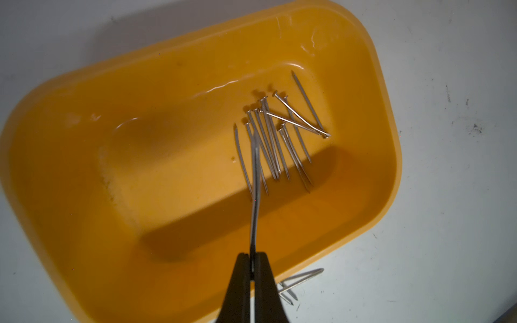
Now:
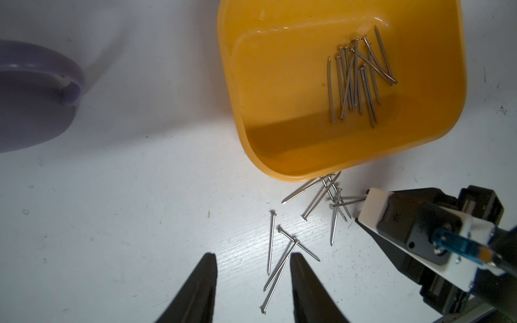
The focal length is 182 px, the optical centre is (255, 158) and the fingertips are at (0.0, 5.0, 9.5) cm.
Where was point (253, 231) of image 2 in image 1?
out of view
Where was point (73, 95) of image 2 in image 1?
out of view
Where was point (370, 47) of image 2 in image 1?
[287, 101]
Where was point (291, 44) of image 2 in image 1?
[182, 121]
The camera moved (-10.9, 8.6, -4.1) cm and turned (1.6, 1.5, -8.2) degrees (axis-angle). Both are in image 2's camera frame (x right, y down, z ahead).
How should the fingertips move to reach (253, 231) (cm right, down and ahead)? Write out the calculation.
In image 1: out of view, so can't triangulate
Depth ~ 21.9 cm
Right of the camera ~ -0.3 cm
Down from the camera ~ 8.3 cm
Offset = (right, down, depth) - fingertips = (-0.3, 8.3, 21.9) - (0.0, 5.0, 9.5) = (-0.3, 3.3, 12.4) cm
Would closing now pinch that exact spot? no
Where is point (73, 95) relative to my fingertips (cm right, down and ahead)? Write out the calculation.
In image 1: out of view, so can't triangulate
Depth ~ 14.2 cm
Right of the camera ~ -14.3 cm
Down from the camera ~ -4.6 cm
Offset = (right, down, depth) - fingertips = (-14.3, -4.6, 14.2) - (0.0, 5.0, 9.5) = (-14.3, -9.6, 4.7) cm
Would closing now pinch that exact spot? no
